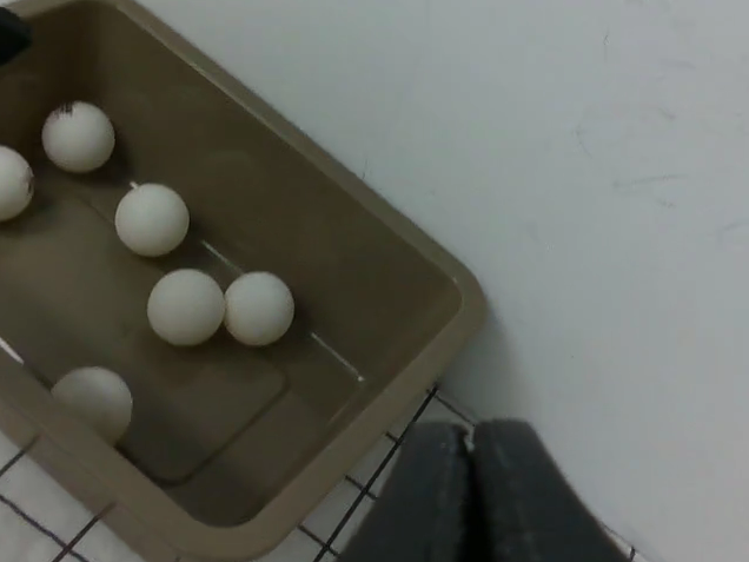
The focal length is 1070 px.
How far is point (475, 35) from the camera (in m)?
0.52
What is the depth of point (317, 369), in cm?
61.4
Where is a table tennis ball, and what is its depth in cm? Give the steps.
Location: (185, 303)
Opposite edges: (147, 308), (224, 308)
Size in pixels = 224 - 147 = 77 px
True size: about 4.0 cm
Depth = focal length * true size / size in pixels = 1070 * 4.0 / 77 = 55.6 cm
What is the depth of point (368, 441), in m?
0.48
